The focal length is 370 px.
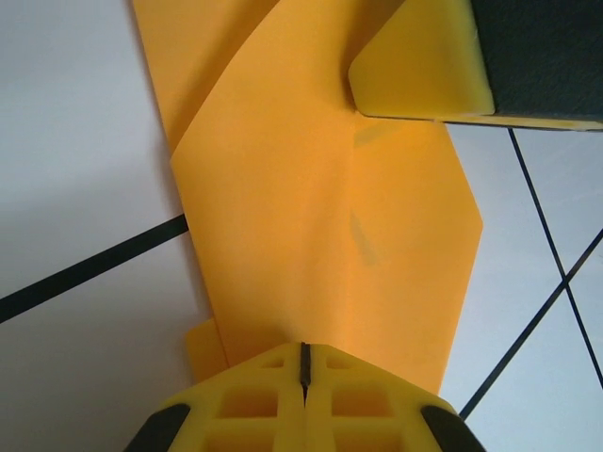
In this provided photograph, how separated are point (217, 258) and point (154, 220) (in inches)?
0.65

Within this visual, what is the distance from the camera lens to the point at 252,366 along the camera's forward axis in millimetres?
78

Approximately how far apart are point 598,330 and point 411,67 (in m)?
0.179

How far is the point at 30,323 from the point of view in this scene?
7.0 centimetres

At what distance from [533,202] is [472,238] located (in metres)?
0.049

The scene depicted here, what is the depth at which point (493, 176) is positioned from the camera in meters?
0.151

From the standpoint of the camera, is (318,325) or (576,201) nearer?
(318,325)

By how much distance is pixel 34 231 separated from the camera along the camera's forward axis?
72mm

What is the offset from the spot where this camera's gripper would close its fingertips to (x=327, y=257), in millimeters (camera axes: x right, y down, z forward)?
(6, -26, 9)

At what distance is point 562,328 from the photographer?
16.7 centimetres

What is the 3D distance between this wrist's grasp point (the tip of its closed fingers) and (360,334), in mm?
23

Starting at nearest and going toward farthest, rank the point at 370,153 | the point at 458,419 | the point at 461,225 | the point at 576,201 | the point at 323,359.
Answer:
1. the point at 458,419
2. the point at 323,359
3. the point at 370,153
4. the point at 461,225
5. the point at 576,201

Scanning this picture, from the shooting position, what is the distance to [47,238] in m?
0.073

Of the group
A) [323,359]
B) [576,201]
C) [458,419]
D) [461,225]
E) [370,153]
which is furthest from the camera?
[576,201]

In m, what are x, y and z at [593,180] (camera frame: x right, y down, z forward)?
(0.158, -0.026, 0.199)

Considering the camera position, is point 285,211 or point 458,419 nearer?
point 458,419

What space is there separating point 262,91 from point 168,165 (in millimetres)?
32

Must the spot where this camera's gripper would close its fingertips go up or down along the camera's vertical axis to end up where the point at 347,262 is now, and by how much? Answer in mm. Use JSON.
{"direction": "up", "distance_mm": 24}

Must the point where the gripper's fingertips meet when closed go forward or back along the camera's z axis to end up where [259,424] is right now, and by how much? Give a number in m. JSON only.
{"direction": "back", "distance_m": 0.034}

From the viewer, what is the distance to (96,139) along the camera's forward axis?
0.079 metres

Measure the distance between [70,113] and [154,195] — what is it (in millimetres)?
23

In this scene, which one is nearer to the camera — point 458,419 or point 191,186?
point 458,419

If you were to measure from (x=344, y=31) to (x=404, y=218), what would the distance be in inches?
2.41

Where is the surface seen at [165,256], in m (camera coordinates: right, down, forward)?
(-0.030, 0.006, 0.084)

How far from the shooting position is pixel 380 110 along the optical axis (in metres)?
0.103

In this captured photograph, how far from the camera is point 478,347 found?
13.6 cm

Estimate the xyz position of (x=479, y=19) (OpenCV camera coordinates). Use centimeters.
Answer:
(3.8, -4.5, 7.9)
